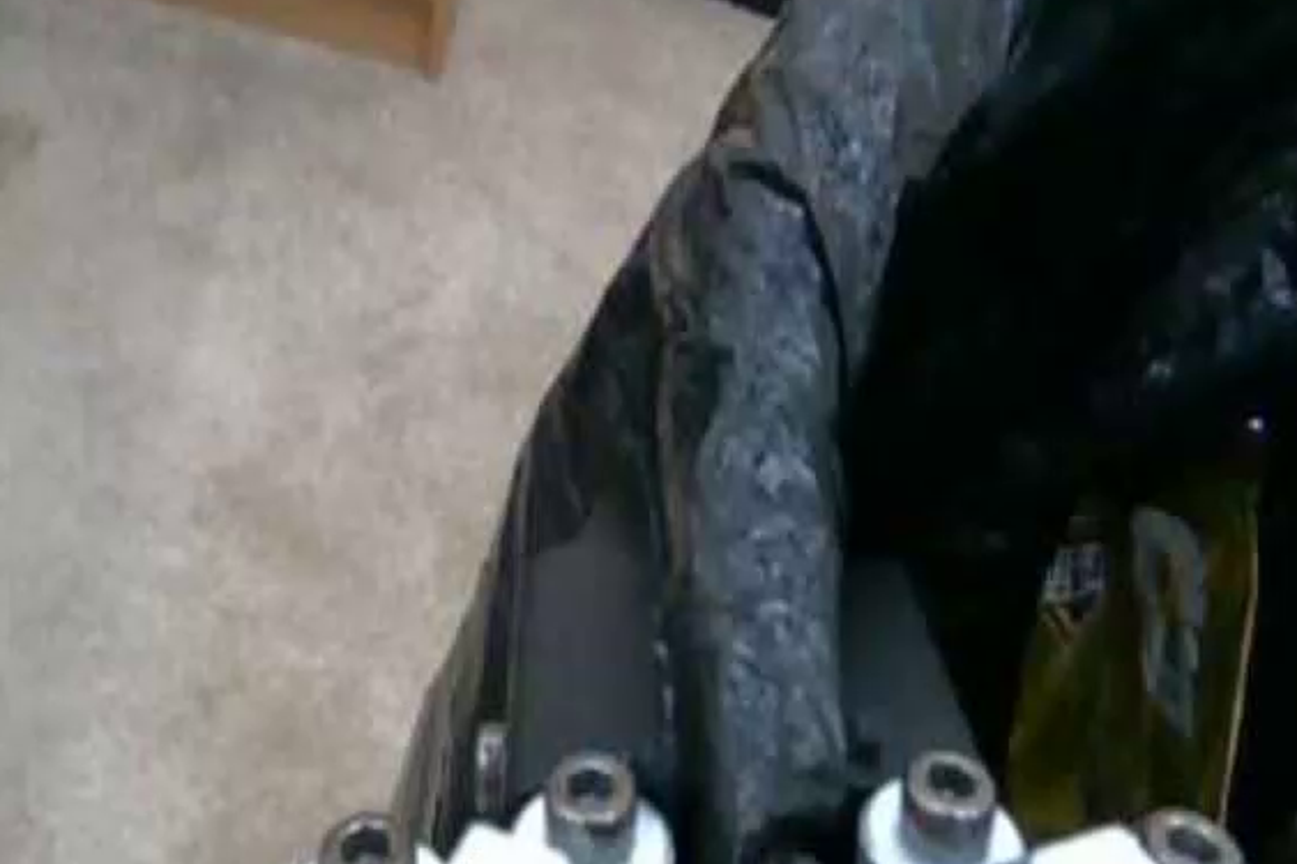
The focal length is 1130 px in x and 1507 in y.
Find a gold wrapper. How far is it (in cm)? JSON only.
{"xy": [1139, 627], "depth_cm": 21.7}
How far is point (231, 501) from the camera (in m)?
0.643
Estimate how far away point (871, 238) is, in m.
0.117
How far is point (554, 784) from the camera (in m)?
0.092
